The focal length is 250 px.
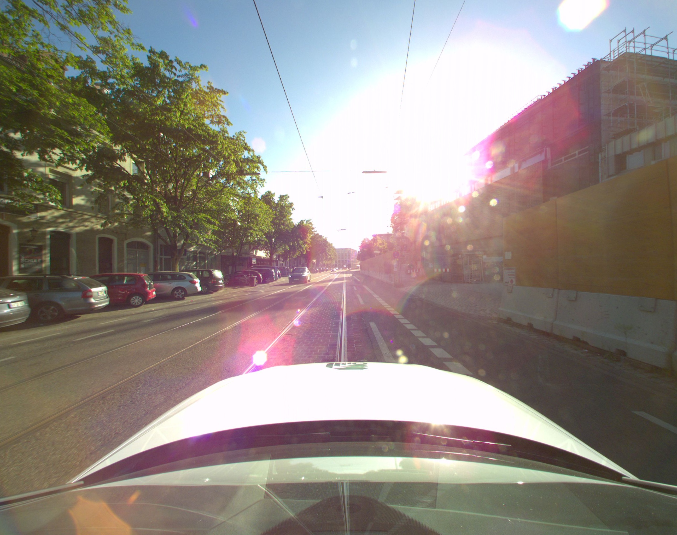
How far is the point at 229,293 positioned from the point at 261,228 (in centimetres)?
819

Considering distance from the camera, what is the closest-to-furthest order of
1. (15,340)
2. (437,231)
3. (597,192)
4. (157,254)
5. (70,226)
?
(597,192) < (15,340) < (70,226) < (157,254) < (437,231)

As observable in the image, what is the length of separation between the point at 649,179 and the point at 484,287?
45.8 ft

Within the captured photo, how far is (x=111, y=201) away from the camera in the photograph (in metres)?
16.6

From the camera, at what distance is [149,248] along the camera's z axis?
19.6 m

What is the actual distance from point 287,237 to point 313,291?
17415 mm

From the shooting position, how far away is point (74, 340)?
5.50 metres

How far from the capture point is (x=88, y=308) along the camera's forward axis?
339 inches

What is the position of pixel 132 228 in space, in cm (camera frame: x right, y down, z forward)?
(-1498, -262, 1804)

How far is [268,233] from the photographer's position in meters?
31.0

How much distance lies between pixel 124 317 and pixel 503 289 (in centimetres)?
1221

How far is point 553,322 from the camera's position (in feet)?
18.3

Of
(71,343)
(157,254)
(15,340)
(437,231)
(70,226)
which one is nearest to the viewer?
(71,343)

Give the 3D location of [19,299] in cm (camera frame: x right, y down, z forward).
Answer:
(-859, 87, 672)

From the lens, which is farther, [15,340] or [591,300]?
[15,340]

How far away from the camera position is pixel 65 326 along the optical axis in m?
7.20

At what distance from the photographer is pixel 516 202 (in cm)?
3095

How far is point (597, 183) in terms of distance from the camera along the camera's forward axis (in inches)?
185

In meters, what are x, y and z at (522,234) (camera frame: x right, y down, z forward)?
(4.82, -0.85, 6.80)

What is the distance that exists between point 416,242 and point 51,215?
2205 inches

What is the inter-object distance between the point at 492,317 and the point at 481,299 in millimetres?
4080

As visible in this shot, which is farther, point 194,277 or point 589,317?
point 194,277

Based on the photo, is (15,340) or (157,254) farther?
(157,254)
